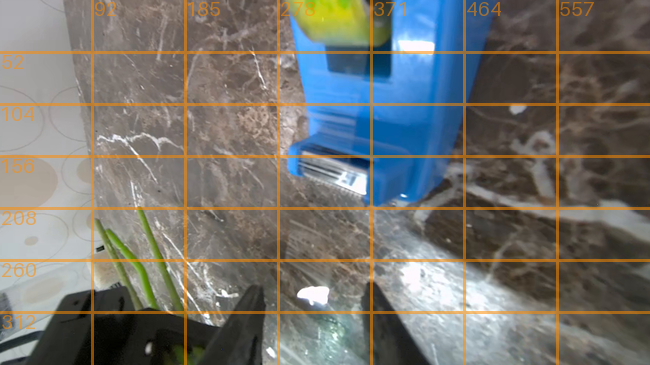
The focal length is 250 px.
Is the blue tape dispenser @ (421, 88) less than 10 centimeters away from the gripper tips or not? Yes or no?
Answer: Yes.
